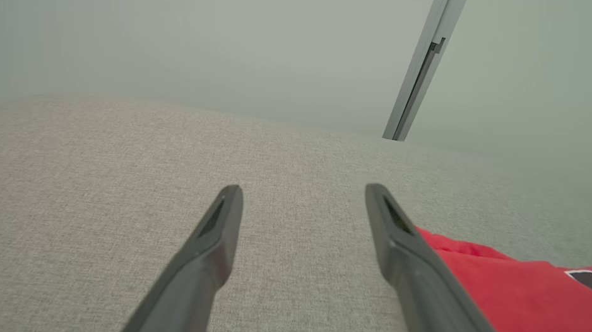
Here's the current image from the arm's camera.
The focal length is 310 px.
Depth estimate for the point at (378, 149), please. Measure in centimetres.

41.8 centimetres

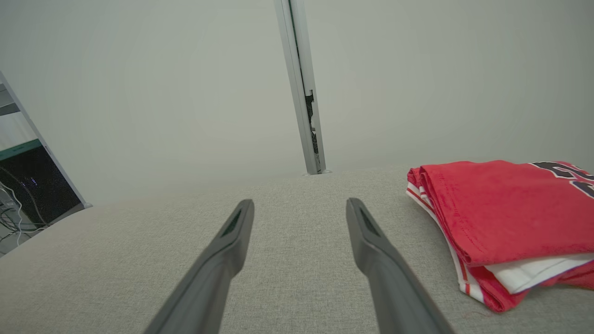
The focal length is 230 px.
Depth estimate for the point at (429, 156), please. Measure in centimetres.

66.7 centimetres

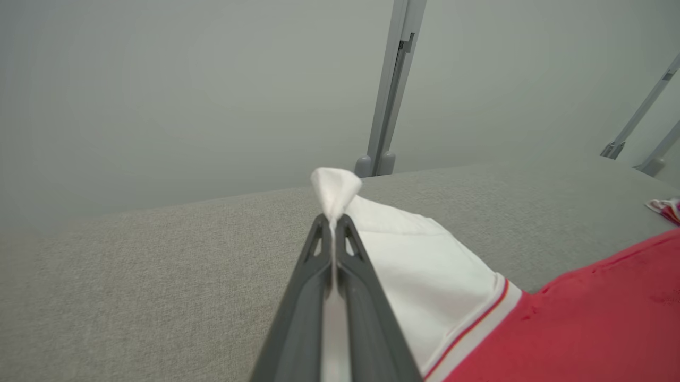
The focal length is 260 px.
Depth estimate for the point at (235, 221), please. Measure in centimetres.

26.1 centimetres

